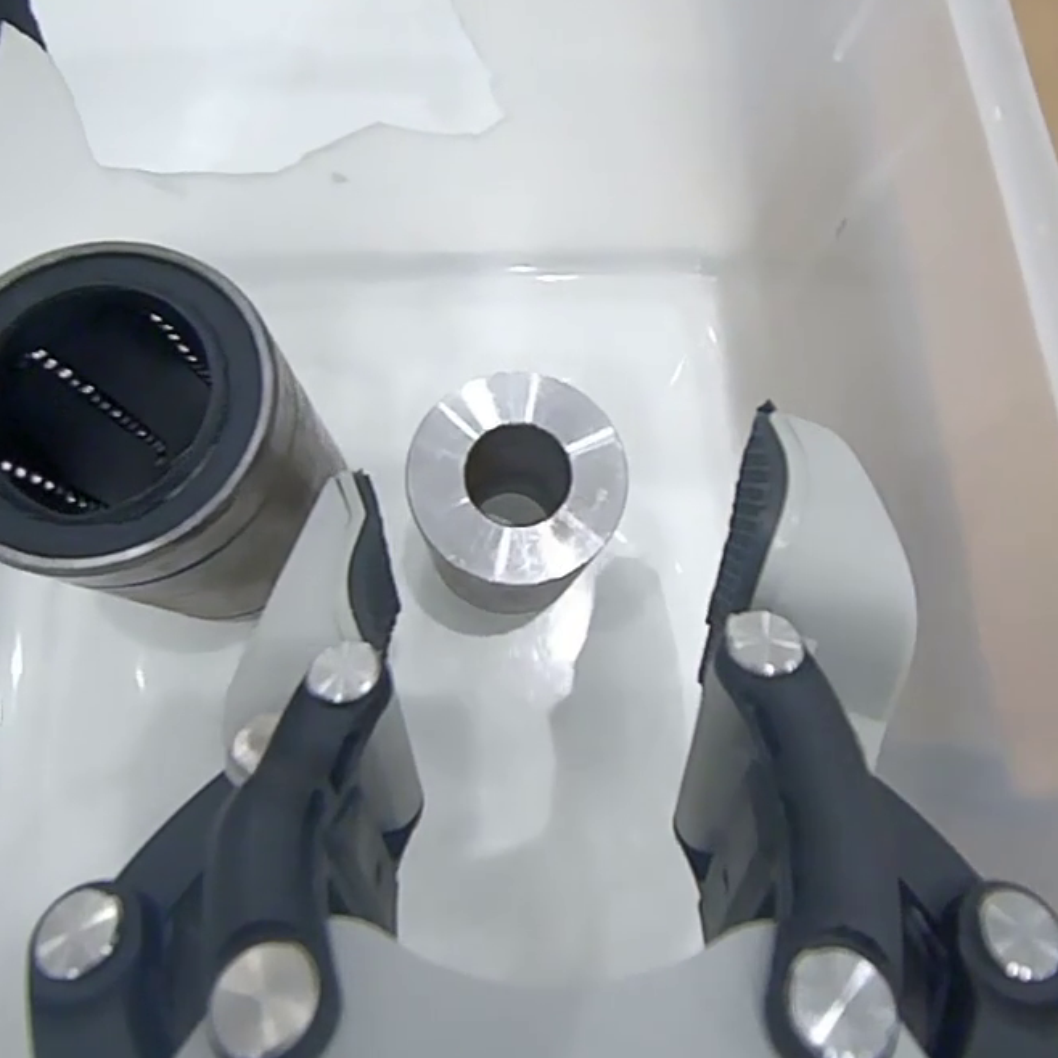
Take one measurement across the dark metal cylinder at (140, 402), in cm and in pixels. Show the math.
Physical size ≈ 4.9 cm
Opposite edges: (41, 572), (216, 274)
Size in pixels = √((216 - 41)² + (572 - 274)²) = 346 px
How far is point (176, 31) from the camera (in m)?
0.124
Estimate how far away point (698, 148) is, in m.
0.164
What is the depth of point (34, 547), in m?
0.103
